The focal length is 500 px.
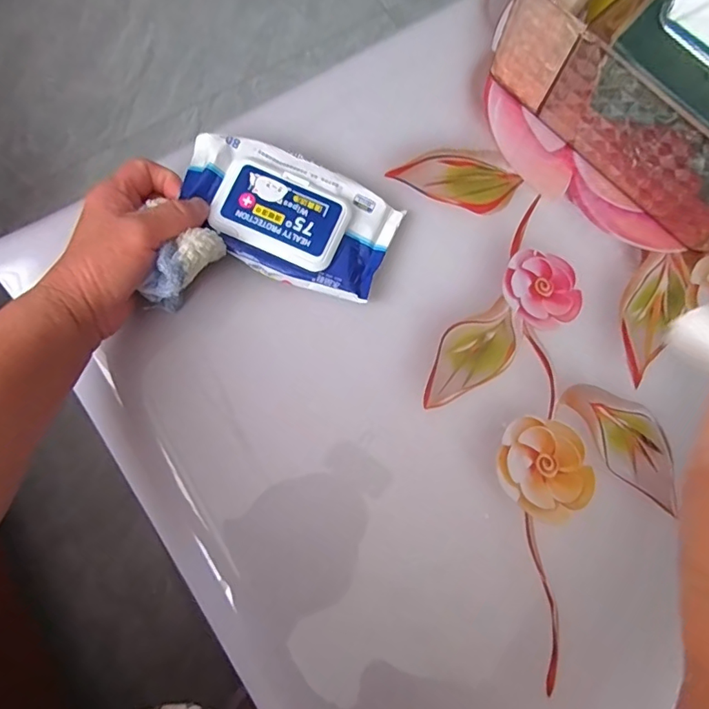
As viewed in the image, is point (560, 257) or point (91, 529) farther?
point (91, 529)

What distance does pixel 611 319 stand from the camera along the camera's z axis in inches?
14.96

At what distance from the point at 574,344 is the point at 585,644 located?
0.868 feet

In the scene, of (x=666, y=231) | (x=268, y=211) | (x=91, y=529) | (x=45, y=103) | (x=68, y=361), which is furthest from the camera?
(x=45, y=103)

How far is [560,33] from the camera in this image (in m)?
0.342

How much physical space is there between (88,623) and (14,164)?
75.9cm

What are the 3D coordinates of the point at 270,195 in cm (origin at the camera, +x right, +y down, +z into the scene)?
(-6.1, -11.4, 36.0)

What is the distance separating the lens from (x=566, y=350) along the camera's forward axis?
1.229 ft

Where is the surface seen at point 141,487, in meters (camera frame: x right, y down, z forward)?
(-0.166, 0.104, 0.390)

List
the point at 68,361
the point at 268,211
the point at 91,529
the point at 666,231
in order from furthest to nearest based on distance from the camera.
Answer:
the point at 91,529
the point at 666,231
the point at 268,211
the point at 68,361

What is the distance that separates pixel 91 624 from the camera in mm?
705

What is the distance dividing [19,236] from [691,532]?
0.506m

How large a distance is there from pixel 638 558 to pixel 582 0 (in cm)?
42.2

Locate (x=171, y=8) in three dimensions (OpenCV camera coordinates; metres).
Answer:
(-0.335, -0.633, 0.916)

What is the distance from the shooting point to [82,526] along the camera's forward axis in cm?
73.9

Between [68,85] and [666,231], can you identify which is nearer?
[666,231]

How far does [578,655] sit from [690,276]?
13.03 inches

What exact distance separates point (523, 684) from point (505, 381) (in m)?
0.278

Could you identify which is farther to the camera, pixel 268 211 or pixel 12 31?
pixel 12 31

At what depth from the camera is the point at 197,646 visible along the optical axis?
2.350 ft

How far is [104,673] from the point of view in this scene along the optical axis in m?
0.691

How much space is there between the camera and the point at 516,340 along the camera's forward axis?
37.5cm

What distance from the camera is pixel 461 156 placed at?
40.6cm
